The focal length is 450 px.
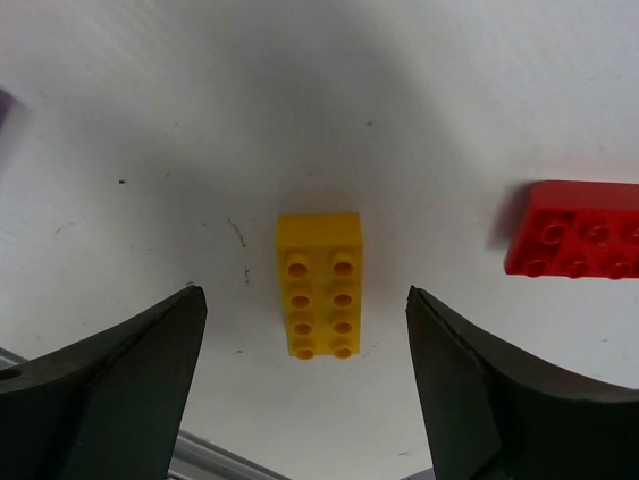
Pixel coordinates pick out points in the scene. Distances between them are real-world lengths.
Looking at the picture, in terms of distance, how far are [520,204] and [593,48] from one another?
2.27 inches

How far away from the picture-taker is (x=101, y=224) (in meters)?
0.173

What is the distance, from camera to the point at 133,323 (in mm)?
107

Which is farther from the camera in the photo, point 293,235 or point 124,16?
point 293,235

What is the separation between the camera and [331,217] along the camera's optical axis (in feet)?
0.556

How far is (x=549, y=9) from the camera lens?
127mm

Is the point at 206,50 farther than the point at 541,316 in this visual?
No

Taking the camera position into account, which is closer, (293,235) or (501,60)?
(501,60)

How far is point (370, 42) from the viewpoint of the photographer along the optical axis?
133mm

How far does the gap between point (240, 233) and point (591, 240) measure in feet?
0.425

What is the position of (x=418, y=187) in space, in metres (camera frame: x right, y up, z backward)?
(0.036, 0.019, -0.165)

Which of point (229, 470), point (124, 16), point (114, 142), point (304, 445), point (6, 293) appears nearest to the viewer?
point (124, 16)

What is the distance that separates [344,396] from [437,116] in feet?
0.552

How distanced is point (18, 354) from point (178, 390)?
0.153 m

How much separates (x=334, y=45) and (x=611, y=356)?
21.8 cm

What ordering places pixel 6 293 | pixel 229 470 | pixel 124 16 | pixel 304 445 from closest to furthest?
1. pixel 124 16
2. pixel 6 293
3. pixel 304 445
4. pixel 229 470

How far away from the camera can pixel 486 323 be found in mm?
214

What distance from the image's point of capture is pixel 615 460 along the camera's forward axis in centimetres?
4.9

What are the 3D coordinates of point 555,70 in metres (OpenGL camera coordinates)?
(0.074, 0.053, -0.138)

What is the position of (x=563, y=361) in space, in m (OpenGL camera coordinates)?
(0.131, -0.065, -0.234)

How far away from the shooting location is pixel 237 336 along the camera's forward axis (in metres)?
0.216

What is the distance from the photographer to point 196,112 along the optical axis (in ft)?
0.478

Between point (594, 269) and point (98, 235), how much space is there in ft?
0.628
